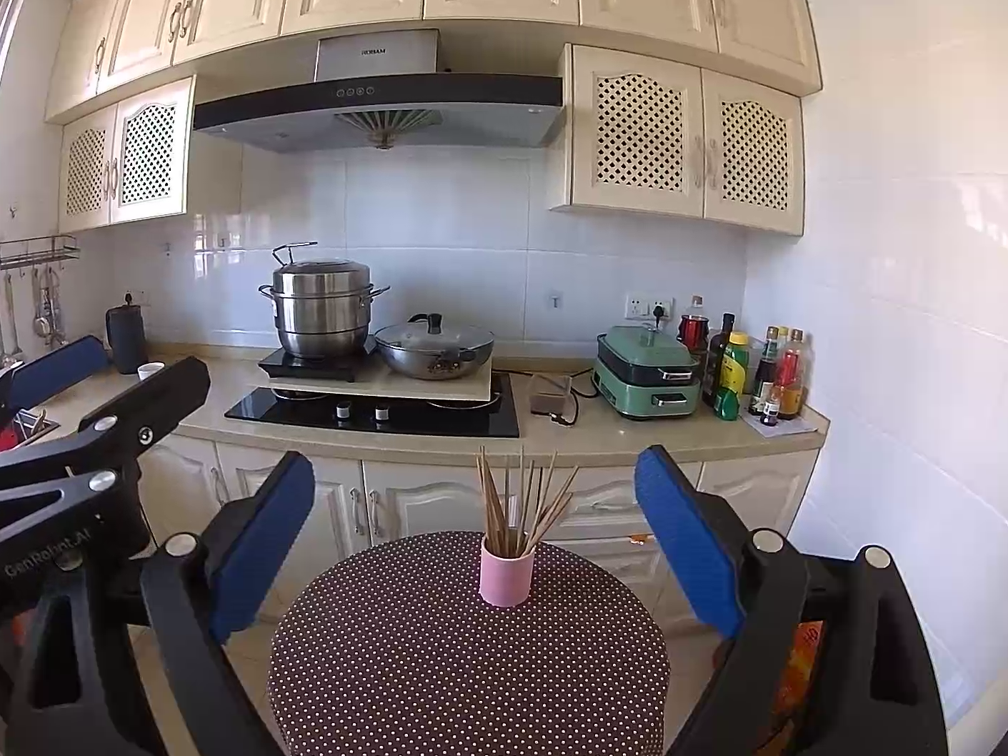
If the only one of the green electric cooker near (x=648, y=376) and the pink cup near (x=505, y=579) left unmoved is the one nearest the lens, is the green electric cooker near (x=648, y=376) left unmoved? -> no
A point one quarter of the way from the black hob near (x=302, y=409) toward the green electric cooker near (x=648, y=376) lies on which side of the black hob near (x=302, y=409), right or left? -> right
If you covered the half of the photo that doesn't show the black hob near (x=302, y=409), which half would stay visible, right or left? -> left
